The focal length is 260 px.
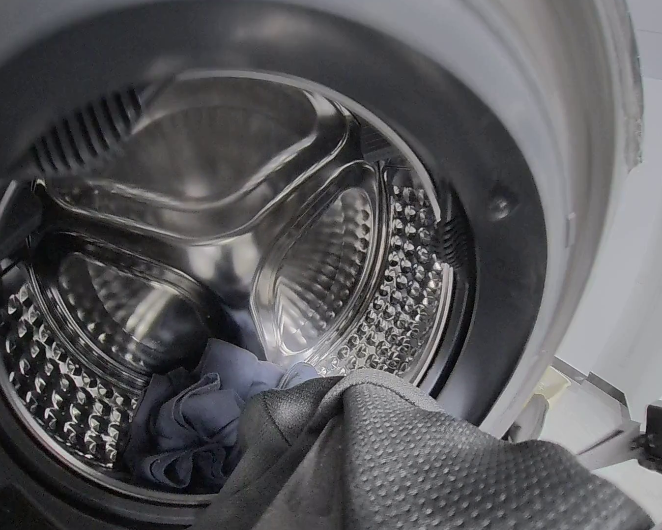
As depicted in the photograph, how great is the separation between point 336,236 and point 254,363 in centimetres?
21.9

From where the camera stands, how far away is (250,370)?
0.31 m

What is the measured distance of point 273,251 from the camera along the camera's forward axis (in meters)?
0.32

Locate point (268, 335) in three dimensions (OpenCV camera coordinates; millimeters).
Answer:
(-95, 104, 372)

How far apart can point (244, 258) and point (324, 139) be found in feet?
0.62

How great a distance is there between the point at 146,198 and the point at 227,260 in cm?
12.0

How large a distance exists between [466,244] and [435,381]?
137 mm

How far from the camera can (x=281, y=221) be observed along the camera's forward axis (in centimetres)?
32.0

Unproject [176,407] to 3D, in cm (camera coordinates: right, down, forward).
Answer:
(-15.7, 13.7, 21.2)

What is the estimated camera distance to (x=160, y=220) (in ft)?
0.86

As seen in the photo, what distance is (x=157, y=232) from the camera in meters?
0.27

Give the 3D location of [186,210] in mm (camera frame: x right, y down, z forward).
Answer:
(-164, -64, 271)

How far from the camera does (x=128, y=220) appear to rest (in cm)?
24.9

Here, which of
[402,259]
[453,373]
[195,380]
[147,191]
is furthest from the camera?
[402,259]

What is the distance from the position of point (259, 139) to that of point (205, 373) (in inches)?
11.52

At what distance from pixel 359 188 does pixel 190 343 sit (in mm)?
344

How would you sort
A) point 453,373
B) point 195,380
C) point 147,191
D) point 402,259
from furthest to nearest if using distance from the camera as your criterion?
point 402,259 > point 195,380 > point 147,191 > point 453,373

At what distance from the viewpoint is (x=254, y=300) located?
33.3 centimetres

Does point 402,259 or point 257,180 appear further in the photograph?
point 402,259

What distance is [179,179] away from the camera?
265 mm

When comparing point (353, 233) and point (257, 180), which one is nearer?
point (257, 180)

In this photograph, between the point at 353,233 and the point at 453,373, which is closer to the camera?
the point at 453,373

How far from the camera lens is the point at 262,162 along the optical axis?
297 millimetres
